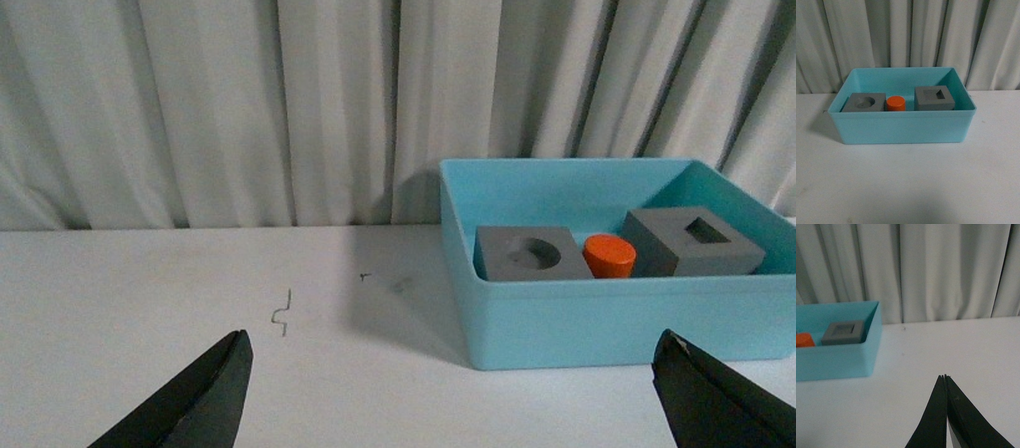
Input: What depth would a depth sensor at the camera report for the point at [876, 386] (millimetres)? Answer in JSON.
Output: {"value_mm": 432}
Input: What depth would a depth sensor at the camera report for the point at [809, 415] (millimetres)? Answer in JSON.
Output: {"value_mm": 380}
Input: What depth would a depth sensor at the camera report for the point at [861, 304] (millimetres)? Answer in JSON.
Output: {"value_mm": 593}
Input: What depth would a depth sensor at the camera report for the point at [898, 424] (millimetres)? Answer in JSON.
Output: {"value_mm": 349}
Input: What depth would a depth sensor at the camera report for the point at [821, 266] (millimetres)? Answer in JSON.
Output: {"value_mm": 552}
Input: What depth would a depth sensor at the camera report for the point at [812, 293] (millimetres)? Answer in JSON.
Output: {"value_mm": 614}
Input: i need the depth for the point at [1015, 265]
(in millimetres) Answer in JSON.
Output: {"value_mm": 538}
